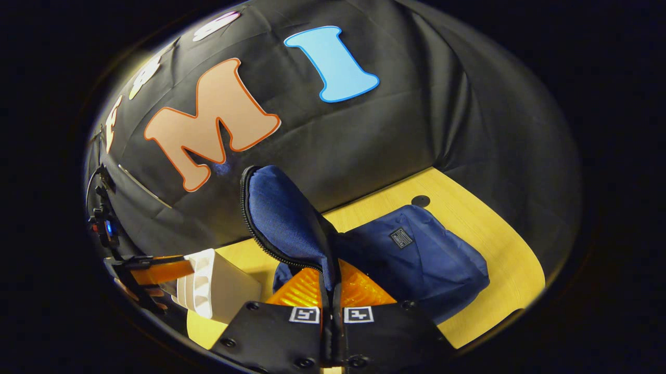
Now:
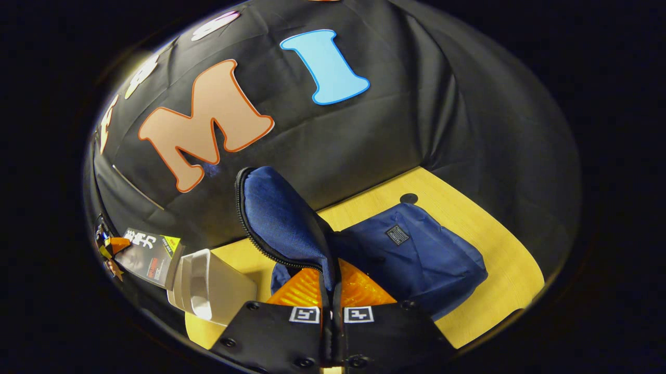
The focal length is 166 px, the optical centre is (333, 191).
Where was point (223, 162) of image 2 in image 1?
[230, 162]
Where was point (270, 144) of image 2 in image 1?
[277, 143]
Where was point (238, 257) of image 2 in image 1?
[244, 257]
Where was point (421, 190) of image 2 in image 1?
[433, 192]
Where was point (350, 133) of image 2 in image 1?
[359, 132]
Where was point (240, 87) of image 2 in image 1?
[244, 85]
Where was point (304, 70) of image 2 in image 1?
[310, 67]
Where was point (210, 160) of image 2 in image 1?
[217, 159]
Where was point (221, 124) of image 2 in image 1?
[227, 124]
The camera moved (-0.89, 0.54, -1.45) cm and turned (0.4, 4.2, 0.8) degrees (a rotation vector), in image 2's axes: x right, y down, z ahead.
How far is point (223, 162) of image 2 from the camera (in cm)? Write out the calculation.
Match in image 1: (230, 162)
Lens distortion: too large to triangulate
Depth ≈ 36.0 cm
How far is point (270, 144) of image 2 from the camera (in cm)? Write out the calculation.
Match in image 1: (277, 143)
Lens distortion: too large to triangulate
Depth ≈ 37.1 cm
